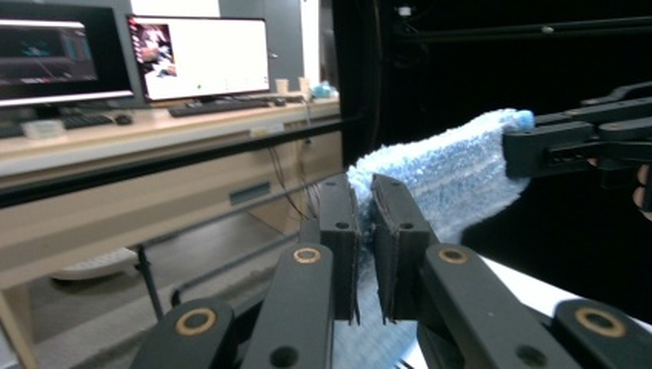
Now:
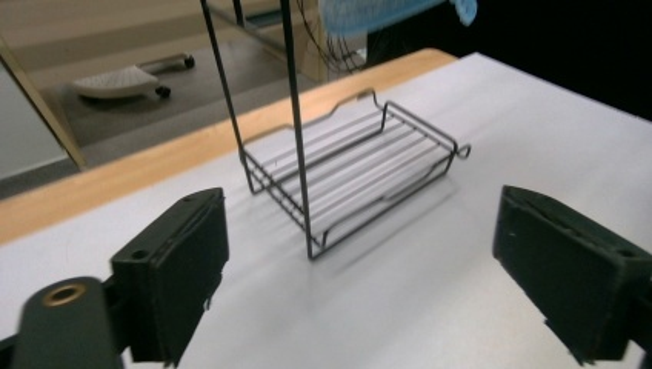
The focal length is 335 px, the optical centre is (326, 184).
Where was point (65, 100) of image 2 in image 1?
[35, 285]
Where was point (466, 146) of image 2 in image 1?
out of view
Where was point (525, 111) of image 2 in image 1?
hidden
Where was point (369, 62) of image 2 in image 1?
hidden
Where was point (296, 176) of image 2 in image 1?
out of view
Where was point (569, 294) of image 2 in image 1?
on the gripper
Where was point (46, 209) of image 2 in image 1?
out of view
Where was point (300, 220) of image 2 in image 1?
out of view
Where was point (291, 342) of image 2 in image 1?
out of view
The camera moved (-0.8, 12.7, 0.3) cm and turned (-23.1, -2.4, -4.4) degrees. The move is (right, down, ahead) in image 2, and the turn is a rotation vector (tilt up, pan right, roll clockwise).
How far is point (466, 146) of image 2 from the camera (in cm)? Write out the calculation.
Same point in image 1: out of view, so can't triangulate
Estimated depth ~ 42.2 cm
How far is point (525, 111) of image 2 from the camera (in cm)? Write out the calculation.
Same point in image 1: hidden, so can't triangulate
Estimated depth ~ 49.0 cm
